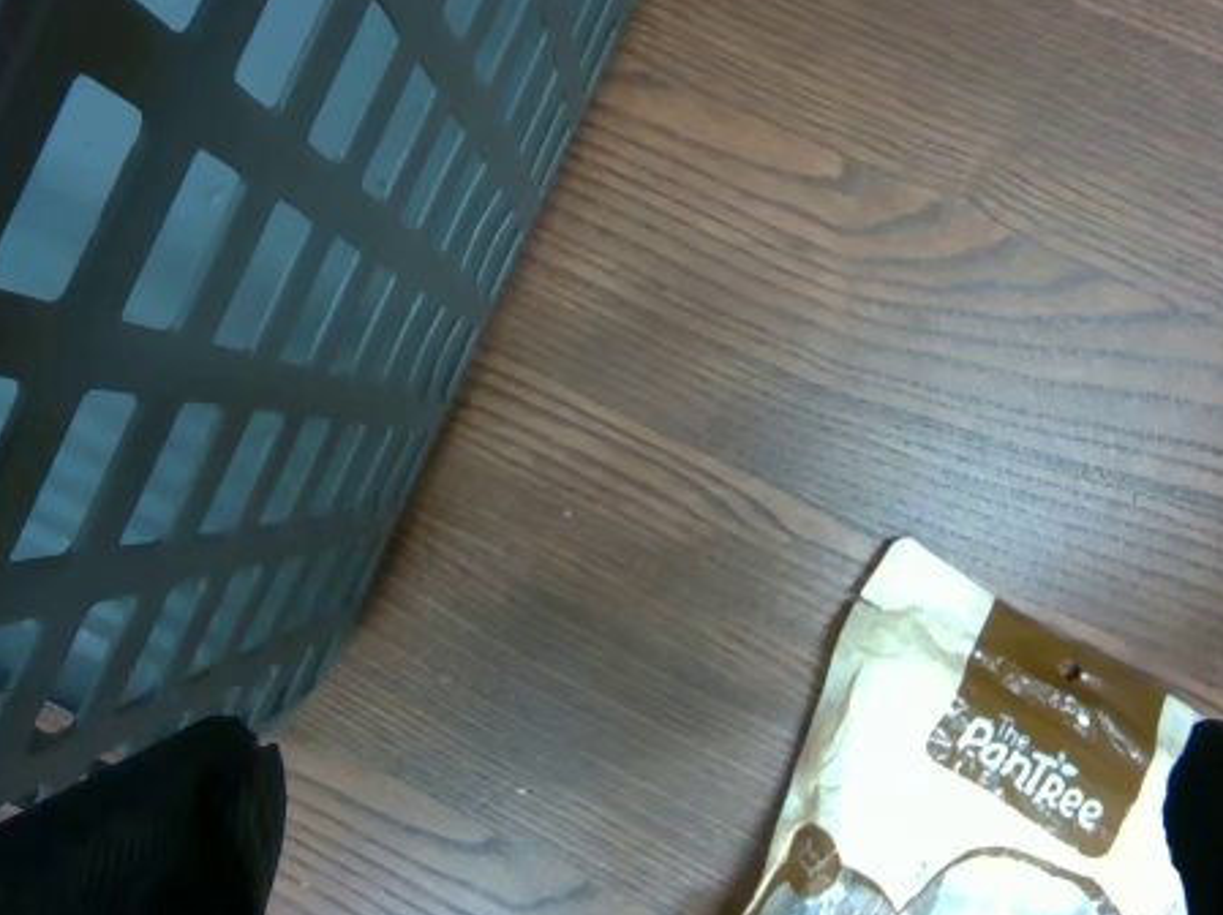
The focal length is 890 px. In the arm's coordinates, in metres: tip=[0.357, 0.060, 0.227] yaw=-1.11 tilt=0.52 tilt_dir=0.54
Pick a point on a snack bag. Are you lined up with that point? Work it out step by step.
Snack bag: at (971, 834)
Spot straight below the gripper: (720, 588)
Offset right in the picture ≈ 0.087 m
Offset up in the picture ≈ -0.082 m
Picture right, in the arm's axes = (cos(yaw), sin(yaw)) = (cos(-1.11), sin(-1.11)) = (0.445, -0.896)
Picture up, in the arm's axes = (-sin(yaw), cos(yaw)) = (0.896, 0.445)
Move = offset right × picture right + offset up × picture up = 0.087 × (0.445, -0.896) + (-0.082) × (0.896, 0.445) = (-0.035, -0.114) m
Goal = tip + move = (0.357, 0.060) + (-0.035, -0.114) = (0.322, -0.054) m
Distance to move = √((-0.035)² + (-0.114)²) = 0.119 m
Lined up (within 0.02 m)? 0.119 ≥ 0.02, so no
